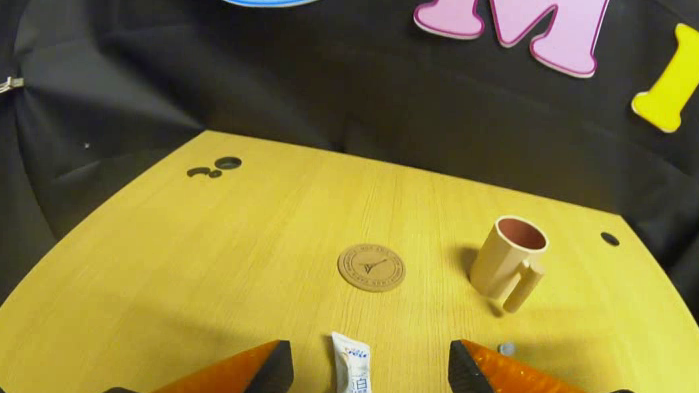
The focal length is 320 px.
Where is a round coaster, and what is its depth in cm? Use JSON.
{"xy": [369, 264], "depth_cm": 42.7}
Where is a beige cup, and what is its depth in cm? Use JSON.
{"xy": [507, 261], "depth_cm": 37.8}
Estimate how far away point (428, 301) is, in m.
0.392
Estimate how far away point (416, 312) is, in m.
0.374
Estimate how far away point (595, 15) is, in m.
0.375
